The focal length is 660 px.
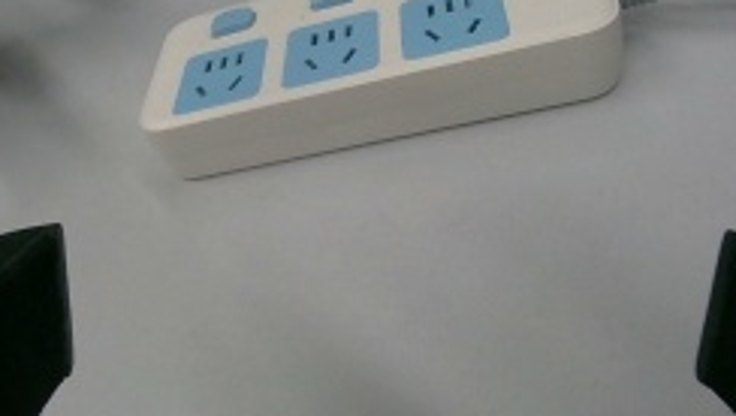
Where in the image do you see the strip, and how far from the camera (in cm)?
[387, 46], 22.0 cm

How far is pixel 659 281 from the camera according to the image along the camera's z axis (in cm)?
17.6

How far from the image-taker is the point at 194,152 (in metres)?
0.236

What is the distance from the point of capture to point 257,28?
0.822ft

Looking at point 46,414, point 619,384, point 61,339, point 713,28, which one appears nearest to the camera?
point 61,339

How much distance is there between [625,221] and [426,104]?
0.072 m

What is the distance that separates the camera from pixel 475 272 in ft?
0.631

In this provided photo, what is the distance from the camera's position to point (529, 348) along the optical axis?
0.570 feet

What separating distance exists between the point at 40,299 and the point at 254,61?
0.169 meters

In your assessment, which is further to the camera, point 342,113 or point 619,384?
point 342,113

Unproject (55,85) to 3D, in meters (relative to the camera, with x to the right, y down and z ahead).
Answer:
(-0.162, -0.064, 0.327)

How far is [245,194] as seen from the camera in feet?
0.782

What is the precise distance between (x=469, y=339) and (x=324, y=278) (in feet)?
0.163

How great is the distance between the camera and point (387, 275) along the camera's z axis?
0.199 metres

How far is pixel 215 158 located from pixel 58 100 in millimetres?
133

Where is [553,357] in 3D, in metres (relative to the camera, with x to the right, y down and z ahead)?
(0.046, 0.038, 0.171)

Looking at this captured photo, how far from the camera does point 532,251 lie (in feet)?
0.628

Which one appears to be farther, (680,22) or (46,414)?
(680,22)
